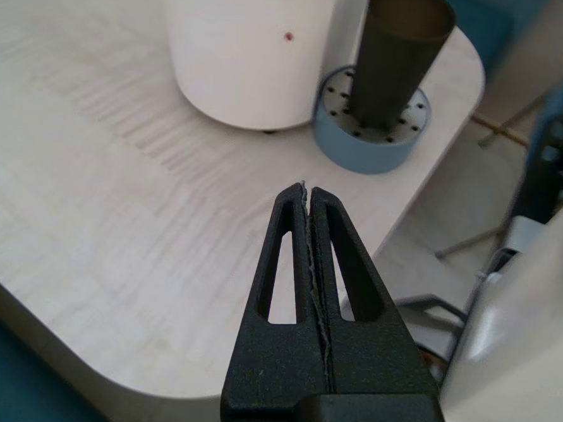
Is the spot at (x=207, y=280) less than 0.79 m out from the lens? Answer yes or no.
Yes.
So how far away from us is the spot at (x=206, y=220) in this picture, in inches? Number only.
16.2
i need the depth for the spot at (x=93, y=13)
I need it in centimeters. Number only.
55.8
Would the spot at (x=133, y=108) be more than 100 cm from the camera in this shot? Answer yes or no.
No.
